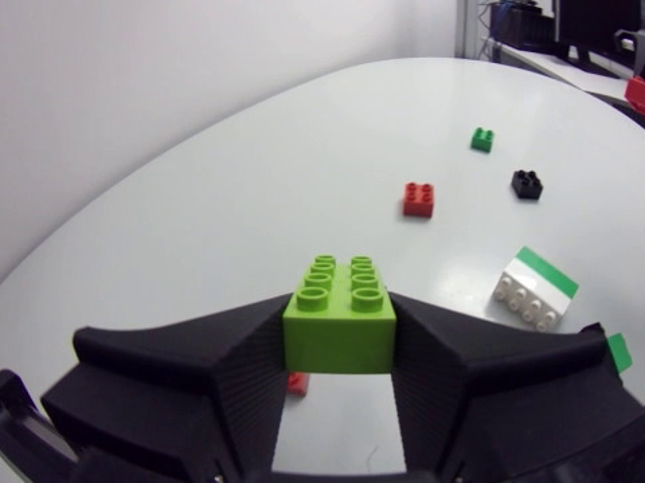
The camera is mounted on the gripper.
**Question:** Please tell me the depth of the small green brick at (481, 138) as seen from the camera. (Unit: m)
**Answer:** 0.372 m

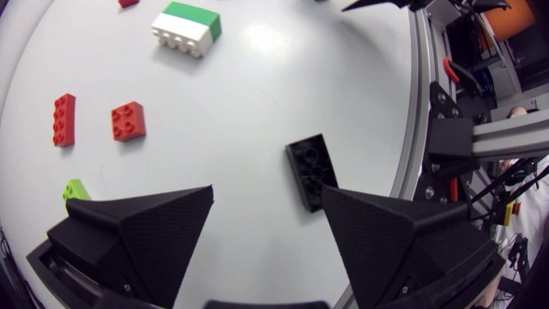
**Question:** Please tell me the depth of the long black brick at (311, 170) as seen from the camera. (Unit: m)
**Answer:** 0.164 m

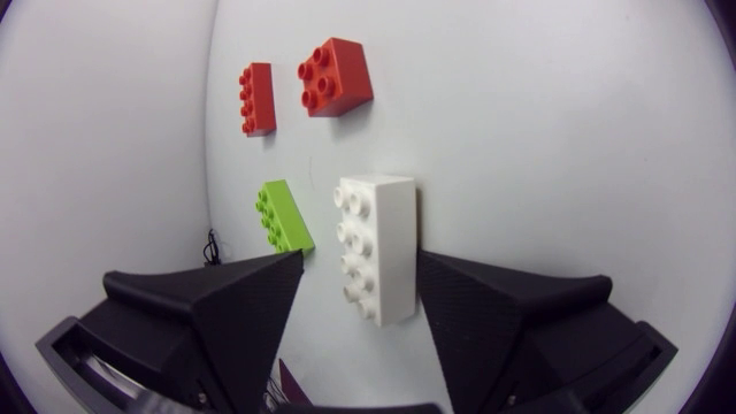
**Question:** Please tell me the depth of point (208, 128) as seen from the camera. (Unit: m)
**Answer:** 0.545 m

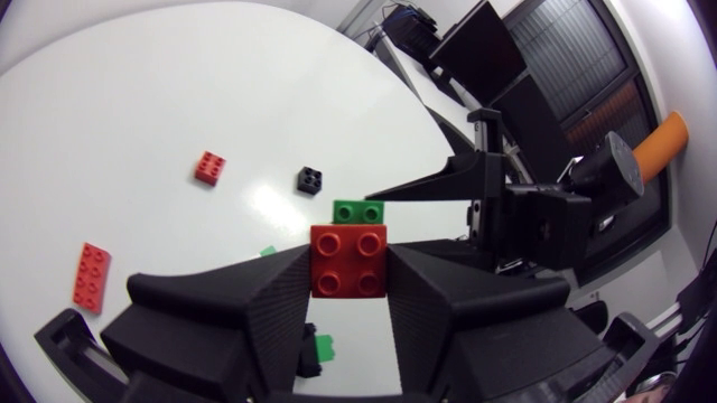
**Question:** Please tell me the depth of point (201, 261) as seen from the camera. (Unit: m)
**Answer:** 0.233 m

